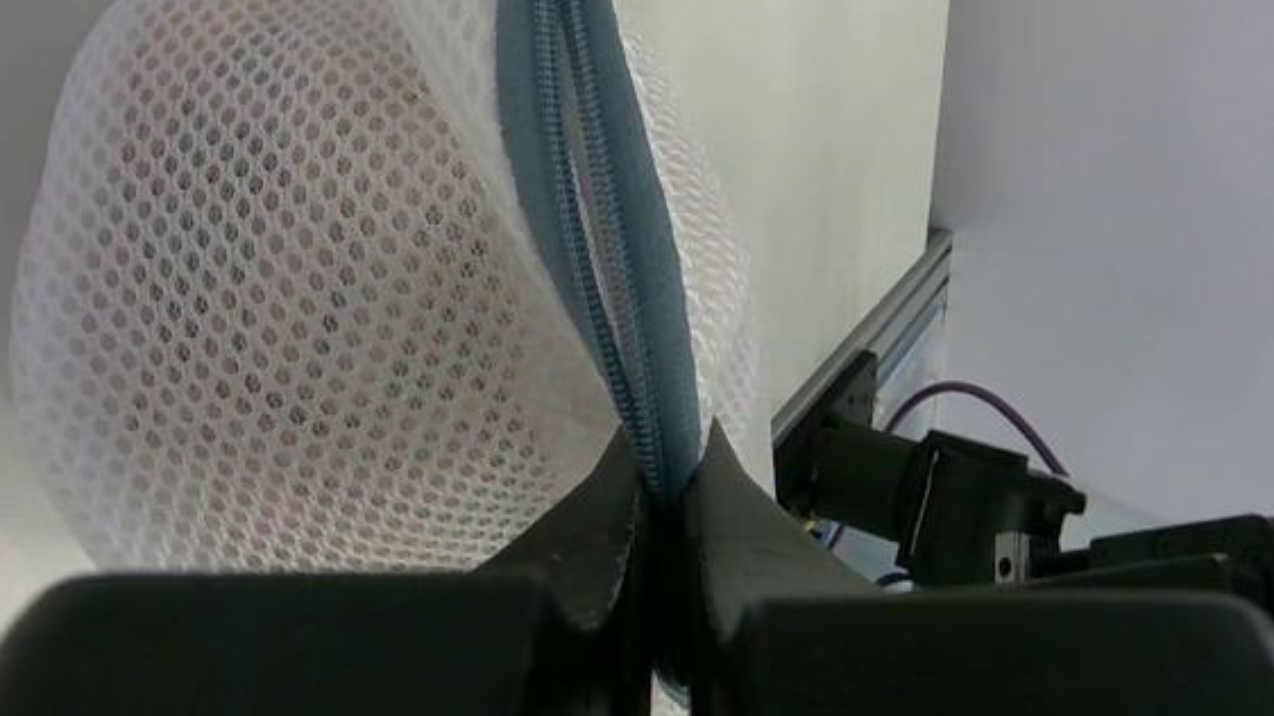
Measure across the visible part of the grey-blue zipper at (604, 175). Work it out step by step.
Real span ≈ 1.9 cm
Endpoints: (519, 196), (655, 163)
Span in pixels = √((655 − 519)² + (196 − 163)²) = 140 px
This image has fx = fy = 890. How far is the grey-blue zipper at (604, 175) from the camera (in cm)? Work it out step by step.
Depth = focal length × real span ÷ span in pixels = 890 × 1.9 ÷ 140 = 12.1 cm
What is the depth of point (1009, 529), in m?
0.468
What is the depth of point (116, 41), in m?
0.144
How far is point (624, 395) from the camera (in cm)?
11.7
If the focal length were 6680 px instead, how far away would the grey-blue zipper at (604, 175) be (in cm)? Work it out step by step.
Depth = focal length × real span ÷ span in pixels = 6680 × 1.9 ÷ 140 = 90.7 cm
